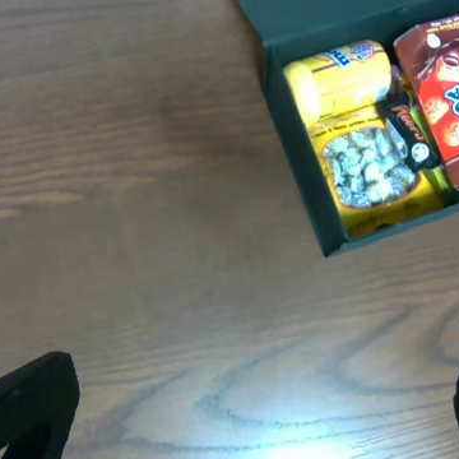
(1) How broad is the yellow mint bottle?
Solution: 0.056 m
(2) Let me know the length of the yellow mint bottle.
Solution: 0.089 m
